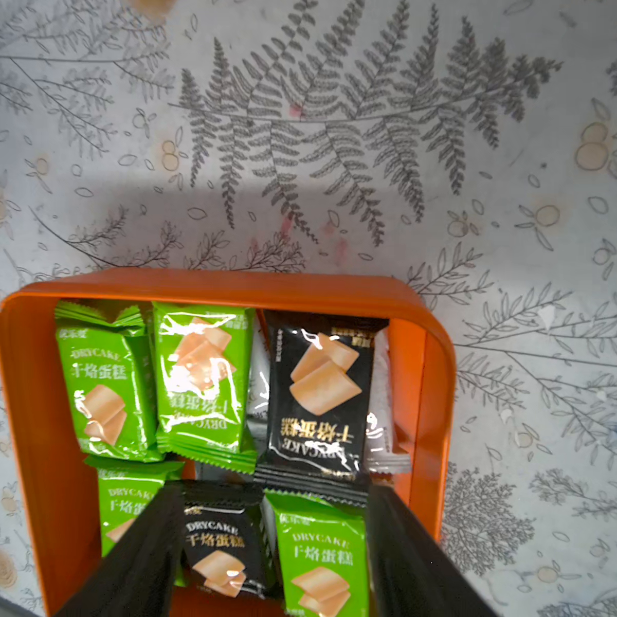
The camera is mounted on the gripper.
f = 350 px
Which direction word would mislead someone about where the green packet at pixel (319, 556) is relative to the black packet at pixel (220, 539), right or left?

left

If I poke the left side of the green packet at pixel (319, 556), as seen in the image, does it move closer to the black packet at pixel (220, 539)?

no

